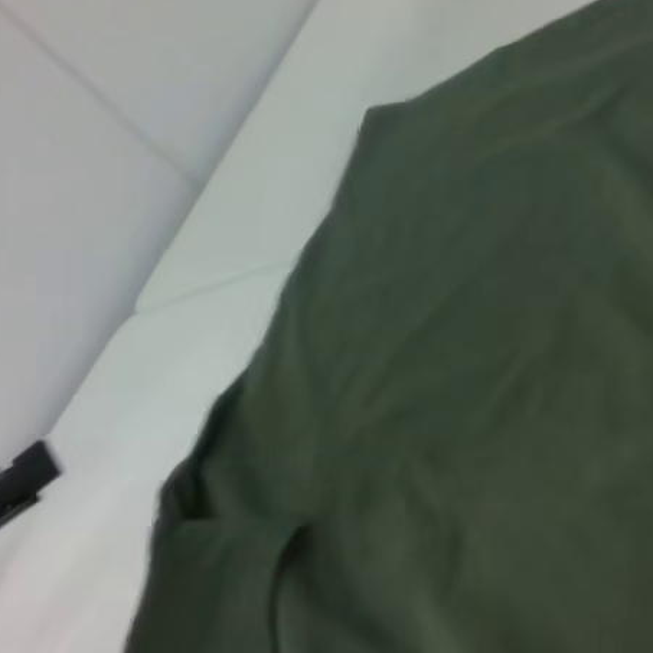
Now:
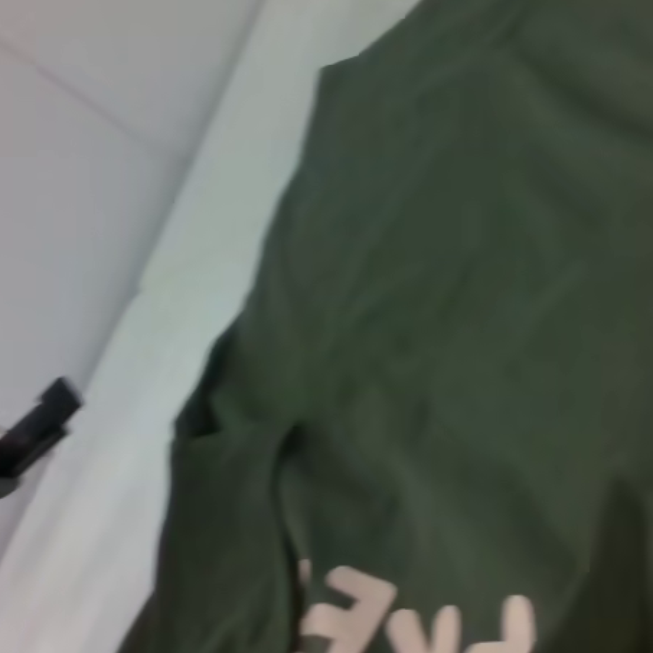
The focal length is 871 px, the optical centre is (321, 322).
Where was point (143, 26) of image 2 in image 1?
[176, 37]
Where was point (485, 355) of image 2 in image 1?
[539, 500]
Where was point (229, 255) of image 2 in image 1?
[240, 299]
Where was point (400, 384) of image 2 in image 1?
[430, 508]
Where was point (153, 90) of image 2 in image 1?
[177, 104]
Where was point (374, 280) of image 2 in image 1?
[406, 371]
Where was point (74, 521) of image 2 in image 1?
[34, 565]
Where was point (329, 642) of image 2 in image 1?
out of view
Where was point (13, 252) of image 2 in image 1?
[8, 258]
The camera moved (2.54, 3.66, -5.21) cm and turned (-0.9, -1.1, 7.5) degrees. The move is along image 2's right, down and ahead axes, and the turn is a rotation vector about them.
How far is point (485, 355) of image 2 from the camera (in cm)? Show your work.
Match in image 1: (539, 500)
Lens distortion: small
With the camera's turn undone = (539, 500) rotated by (0.9, 1.1, -7.5) degrees = (577, 456)
Disparity in y = 456 - 355 = 101 px
Pixels from centre = 456 - 322 = 134 px
Depth = (focal length * move down - pixels from centre * move ahead) / disparity = (871 * 3.66 - 134 * (-5.21)) / 101 = (3187.86 - (-698.14)) / 101 = 3886 / 101 = 38.5 cm
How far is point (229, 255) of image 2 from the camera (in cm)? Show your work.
Match in image 1: (240, 299)
Lens distortion: small
With the camera's turn undone = (240, 299) rotated by (0.9, 1.1, -7.5) degrees = (254, 295)
Disparity in y = 295 - 255 = 40 px
Pixels from centre = 295 - 322 = -27 px
Depth = (focal length * move down - pixels from centre * move ahead) / disparity = (871 * 3.66 - (-27) * (-5.21)) / 40 = (3187.86 - 140.67) / 40 = 3047.19 / 40 = 76.2 cm
